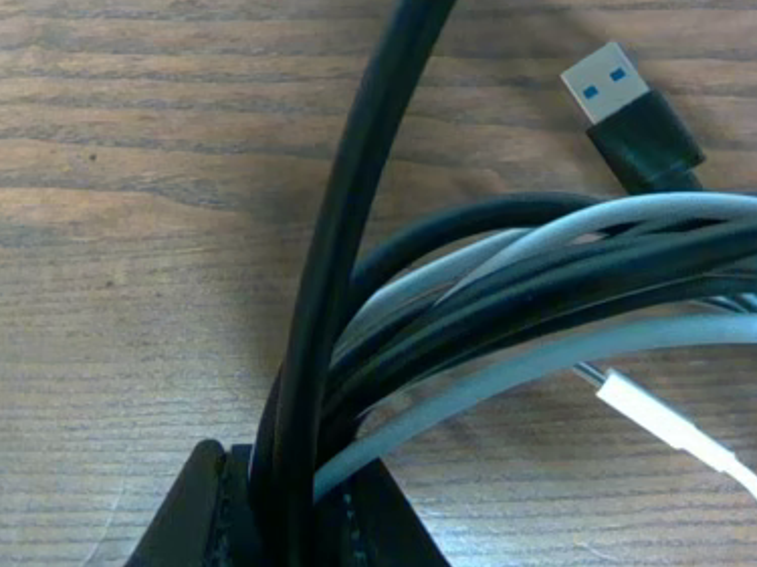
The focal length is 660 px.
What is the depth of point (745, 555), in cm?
18.1
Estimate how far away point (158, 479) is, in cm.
19.6
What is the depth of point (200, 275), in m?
0.206
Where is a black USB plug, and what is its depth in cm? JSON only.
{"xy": [638, 134], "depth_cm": 19.4}
